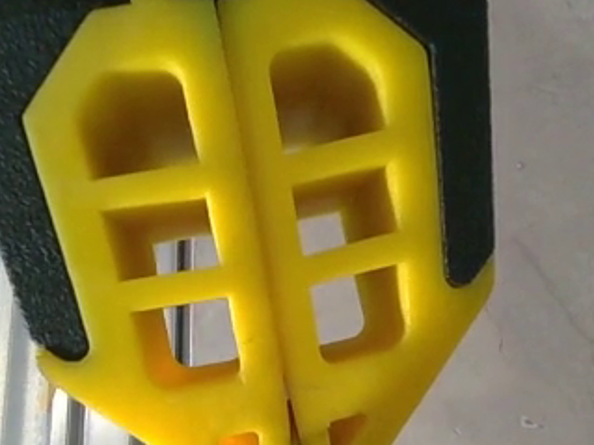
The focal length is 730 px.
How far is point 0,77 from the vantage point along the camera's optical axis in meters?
0.07

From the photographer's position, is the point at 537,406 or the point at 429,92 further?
the point at 537,406

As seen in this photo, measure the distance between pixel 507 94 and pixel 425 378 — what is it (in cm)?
35.7

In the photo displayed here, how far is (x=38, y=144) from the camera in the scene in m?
0.07

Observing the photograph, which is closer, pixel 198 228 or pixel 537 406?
pixel 198 228

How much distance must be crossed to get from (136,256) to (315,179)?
0.02 m

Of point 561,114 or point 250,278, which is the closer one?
point 250,278

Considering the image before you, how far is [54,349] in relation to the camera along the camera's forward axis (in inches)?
2.96

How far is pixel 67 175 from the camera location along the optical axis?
0.233ft

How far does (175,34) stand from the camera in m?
0.07

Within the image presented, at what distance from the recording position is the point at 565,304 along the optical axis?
36.9 centimetres

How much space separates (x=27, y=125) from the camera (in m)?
0.07

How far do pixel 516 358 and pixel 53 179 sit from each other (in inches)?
12.76

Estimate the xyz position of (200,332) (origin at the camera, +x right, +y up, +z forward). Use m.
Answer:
(-0.048, -0.054, 0.357)

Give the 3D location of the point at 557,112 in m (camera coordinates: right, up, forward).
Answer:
(0.144, 0.060, 0.411)

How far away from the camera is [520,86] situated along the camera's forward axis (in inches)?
16.37

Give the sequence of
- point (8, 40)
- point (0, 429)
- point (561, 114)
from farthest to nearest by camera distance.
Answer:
1. point (561, 114)
2. point (0, 429)
3. point (8, 40)

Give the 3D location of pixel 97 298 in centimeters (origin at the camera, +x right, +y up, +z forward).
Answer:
(-2.0, -0.8, 7.4)

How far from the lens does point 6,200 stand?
7.1cm

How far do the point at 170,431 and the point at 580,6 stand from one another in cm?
42.7

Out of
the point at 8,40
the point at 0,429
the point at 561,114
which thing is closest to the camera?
the point at 8,40

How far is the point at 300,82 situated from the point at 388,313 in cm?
2.8
